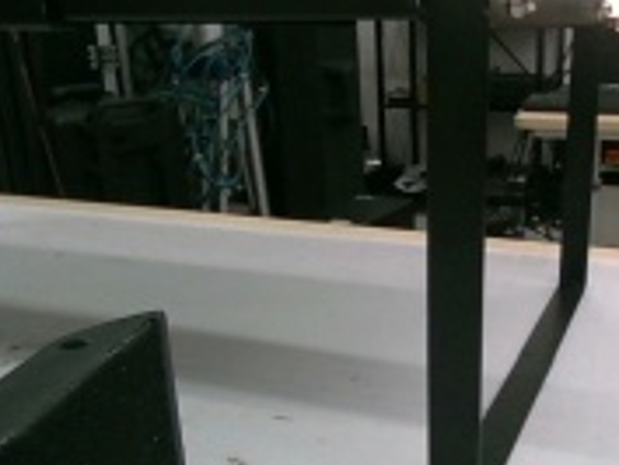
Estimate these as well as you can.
How far back from the lens is the spot at pixel <421, 333>, in m?
0.342 m

ok so the spot at pixel <578, 180> and the spot at pixel <57, 291>, which one is further away from the camera in this shot
the spot at pixel <57, 291>

How much larger is the depth of the spot at pixel <40, 326> than that of the spot at pixel <505, 358>, in m?
0.078 m

Please identify which of the spot at pixel <292, 312> and the spot at pixel <540, 463> is nearest the camera.
the spot at pixel <540, 463>

Could you work out the distance between the spot at pixel <421, 333> and the spot at pixel <57, 291>, in m?
0.202 m

